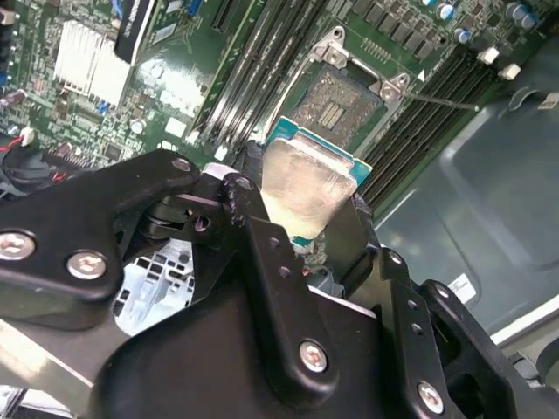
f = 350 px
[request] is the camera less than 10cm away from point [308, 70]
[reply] Nope
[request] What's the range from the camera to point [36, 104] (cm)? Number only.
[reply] 25.2
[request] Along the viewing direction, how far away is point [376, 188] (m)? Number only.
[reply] 0.288
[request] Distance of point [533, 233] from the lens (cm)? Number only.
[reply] 17.9
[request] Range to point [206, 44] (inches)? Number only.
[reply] 9.0
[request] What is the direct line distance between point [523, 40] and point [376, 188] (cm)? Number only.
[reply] 13.8
